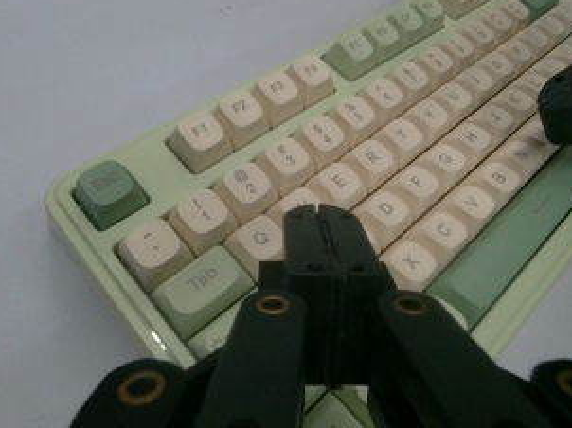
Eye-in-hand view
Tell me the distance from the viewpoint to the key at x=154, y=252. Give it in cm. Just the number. 12.6
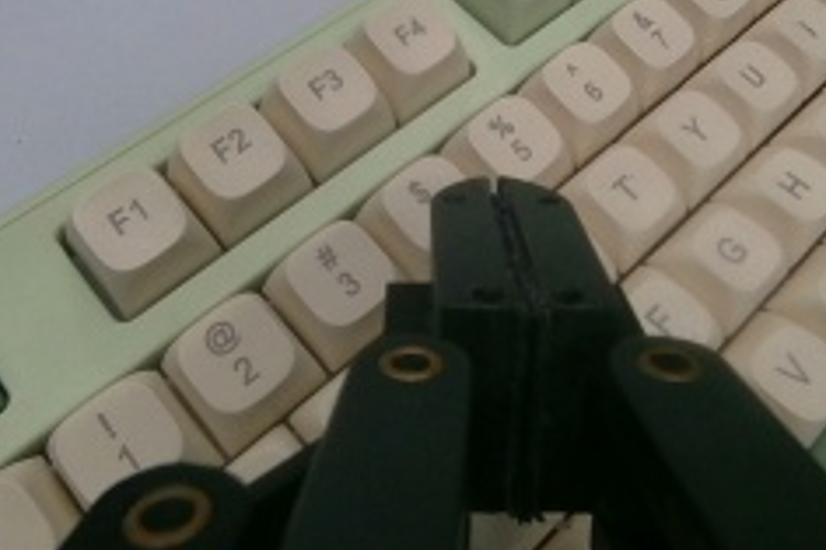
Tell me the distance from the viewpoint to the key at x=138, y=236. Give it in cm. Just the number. 11.4
